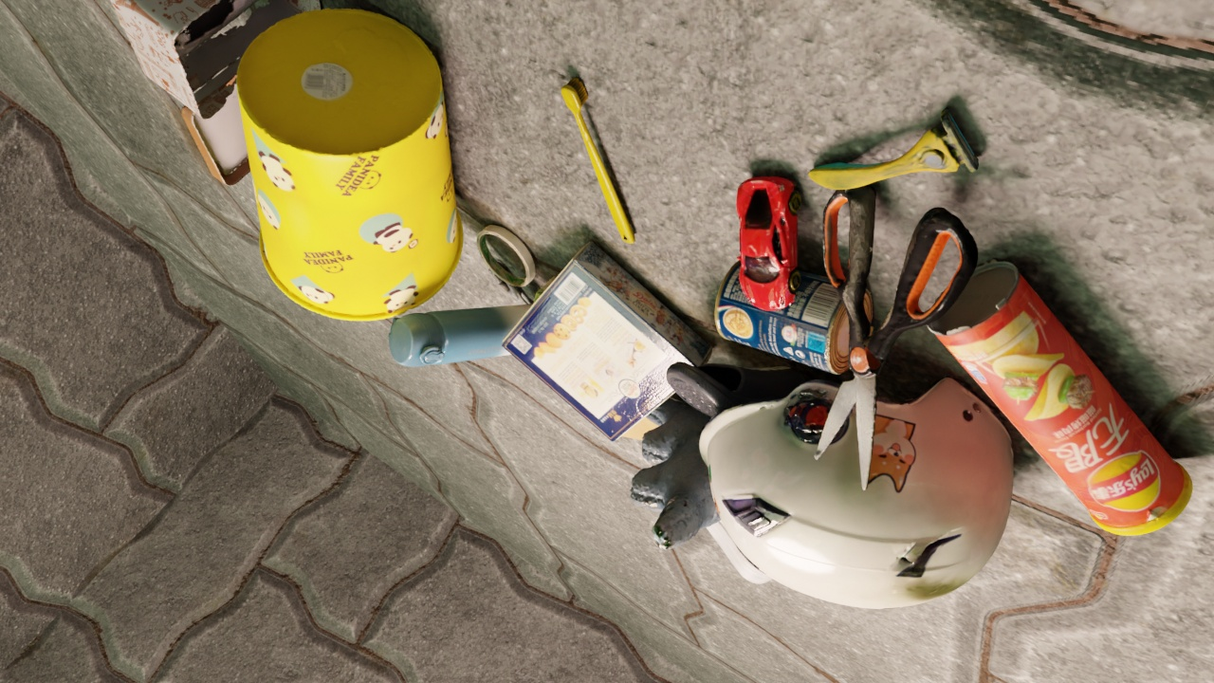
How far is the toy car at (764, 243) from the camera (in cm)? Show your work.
Edge pixels: (769, 176), (769, 311)
Physical span across the line of sight ≈ 10.6 cm
Apparent span = 311 − 176 = 135 px
Focal length ≈ 870 px
Distance from the camera = focal length × physical span ÷ apparent span = 870 × 10.6 ÷ 135 = 68.3 cm
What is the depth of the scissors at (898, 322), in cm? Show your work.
Edge pixels: (938, 208), (815, 458)
Physical span across the line of sight ≈ 19.8 cm
Apparent span = √((938 − 815)² + (458 − 208)²) = 279 px
Distance from the camera = focal length × physical span ÷ apparent span = 870 × 19.8 ÷ 279 = 61.7 cm
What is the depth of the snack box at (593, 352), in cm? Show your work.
Edge pixels: (542, 291), (666, 400)
Physical span across the line of sight ≈ 18.7 cm
Apparent span = √((666 − 542)² + (400 − 291)²) = 165 px
Distance from the camera = focal length × physical span ÷ apparent span = 870 × 18.7 ÷ 165 = 98.6 cm
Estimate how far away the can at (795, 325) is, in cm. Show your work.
Edge pixels: (717, 291), (849, 334)
Physical span across the line of sight ≈ 11.7 cm
Apparent span = √((849 − 717)² + (334 − 291)²) = 139 px
Distance from the camera = focal length × physical span ÷ apparent span = 870 × 11.7 ÷ 139 = 73.2 cm
